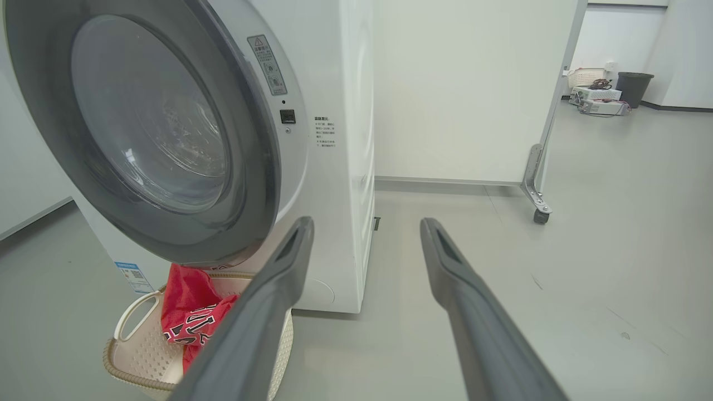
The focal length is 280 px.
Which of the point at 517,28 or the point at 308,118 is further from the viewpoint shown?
the point at 517,28

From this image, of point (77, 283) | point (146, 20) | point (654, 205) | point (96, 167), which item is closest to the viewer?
point (146, 20)

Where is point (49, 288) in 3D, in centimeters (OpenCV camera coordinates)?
(-87.2, 25.6, 74.3)

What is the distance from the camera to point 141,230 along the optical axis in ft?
1.594

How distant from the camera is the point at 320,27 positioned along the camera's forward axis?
1.089ft

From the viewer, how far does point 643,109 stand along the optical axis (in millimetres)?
2174

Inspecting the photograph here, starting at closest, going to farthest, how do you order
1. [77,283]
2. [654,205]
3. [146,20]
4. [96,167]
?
[146,20] → [96,167] → [77,283] → [654,205]

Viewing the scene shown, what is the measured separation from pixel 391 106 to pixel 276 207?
71.5 centimetres

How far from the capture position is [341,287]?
0.568 meters

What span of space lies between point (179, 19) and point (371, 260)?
67.8 cm

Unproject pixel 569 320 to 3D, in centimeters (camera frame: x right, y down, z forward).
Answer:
(49.2, 27.8, 61.0)

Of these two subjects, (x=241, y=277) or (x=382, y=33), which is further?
(x=382, y=33)

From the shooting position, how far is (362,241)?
0.627 m

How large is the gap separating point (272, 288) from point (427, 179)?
1064 millimetres

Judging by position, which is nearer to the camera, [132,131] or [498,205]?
[132,131]

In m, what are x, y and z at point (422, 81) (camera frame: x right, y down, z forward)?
(0.222, -0.381, 0.888)

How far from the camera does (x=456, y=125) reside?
0.950 meters

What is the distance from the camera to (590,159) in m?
1.368

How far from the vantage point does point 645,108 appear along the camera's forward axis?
220.1 cm

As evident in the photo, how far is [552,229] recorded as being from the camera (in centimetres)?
90.2

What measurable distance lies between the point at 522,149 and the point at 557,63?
0.940ft

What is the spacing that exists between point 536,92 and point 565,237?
47.1 centimetres

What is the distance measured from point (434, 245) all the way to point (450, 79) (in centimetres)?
92.0
